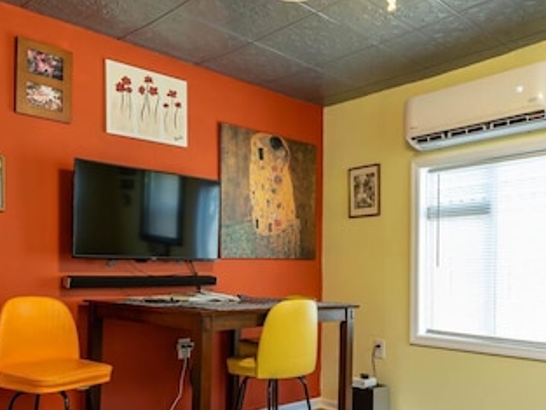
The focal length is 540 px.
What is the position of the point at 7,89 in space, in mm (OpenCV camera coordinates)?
(-1328, -563, 2982)

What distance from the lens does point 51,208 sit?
3.04 m

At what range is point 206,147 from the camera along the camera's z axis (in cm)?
374

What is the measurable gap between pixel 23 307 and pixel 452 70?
2.85 meters

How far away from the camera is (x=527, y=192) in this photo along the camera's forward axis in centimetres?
317

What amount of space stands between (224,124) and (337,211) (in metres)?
1.12

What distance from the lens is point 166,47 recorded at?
344cm

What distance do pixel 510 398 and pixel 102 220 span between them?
8.40 feet

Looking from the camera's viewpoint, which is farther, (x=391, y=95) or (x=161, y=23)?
(x=391, y=95)

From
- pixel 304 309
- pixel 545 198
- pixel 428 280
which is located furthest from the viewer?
pixel 428 280

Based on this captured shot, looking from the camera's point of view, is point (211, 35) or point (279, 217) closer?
point (211, 35)

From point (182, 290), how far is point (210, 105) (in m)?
1.25

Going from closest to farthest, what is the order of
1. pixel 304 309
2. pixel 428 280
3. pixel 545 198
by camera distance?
pixel 304 309
pixel 545 198
pixel 428 280

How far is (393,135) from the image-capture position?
391cm

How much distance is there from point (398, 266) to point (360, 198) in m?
0.63

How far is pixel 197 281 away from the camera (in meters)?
3.55

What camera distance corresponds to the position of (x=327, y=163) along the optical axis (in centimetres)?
442

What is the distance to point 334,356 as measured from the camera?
13.6ft

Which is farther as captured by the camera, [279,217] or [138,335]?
[279,217]

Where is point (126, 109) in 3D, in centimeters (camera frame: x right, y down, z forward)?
(-85, -55, 339)

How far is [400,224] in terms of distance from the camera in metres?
3.80

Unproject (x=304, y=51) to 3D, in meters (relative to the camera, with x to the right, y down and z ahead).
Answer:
(0.21, -0.91, 3.40)

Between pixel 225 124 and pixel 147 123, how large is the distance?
58 centimetres
